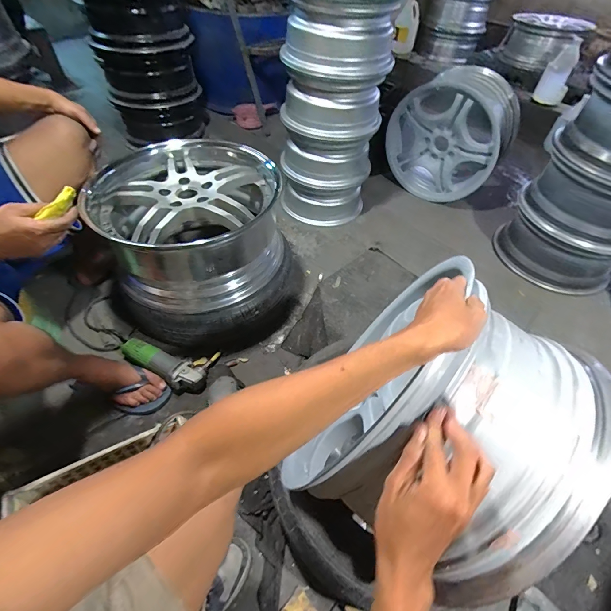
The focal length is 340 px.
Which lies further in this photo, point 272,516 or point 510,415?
point 272,516

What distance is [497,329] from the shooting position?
0.469 metres

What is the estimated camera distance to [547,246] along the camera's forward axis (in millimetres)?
1228

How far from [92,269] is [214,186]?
1.831ft

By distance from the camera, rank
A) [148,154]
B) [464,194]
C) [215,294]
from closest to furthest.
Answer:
[215,294] < [148,154] < [464,194]

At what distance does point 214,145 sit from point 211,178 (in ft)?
0.374

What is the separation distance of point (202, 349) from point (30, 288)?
64.7cm

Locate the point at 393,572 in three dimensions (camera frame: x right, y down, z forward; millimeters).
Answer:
(80, 243, 311)

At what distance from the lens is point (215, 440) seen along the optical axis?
287 mm

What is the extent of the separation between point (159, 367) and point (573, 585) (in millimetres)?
1028

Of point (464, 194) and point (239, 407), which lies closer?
point (239, 407)

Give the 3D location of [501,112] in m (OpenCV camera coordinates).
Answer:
(0.742, -0.731, 1.297)

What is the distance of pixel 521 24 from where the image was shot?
2038 millimetres

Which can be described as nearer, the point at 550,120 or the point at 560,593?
the point at 560,593

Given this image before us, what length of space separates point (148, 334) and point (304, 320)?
0.474 m

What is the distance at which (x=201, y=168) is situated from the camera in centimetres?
101.1

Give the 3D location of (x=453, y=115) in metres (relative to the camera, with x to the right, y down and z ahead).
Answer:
(0.554, -0.712, 1.284)

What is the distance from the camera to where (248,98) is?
1.902 m

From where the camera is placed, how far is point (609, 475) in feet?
1.235

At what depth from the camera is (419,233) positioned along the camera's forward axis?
1.419m

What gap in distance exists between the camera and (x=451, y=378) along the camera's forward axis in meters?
0.387

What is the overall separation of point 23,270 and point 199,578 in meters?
0.792

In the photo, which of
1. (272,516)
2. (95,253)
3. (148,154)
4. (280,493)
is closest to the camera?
(280,493)
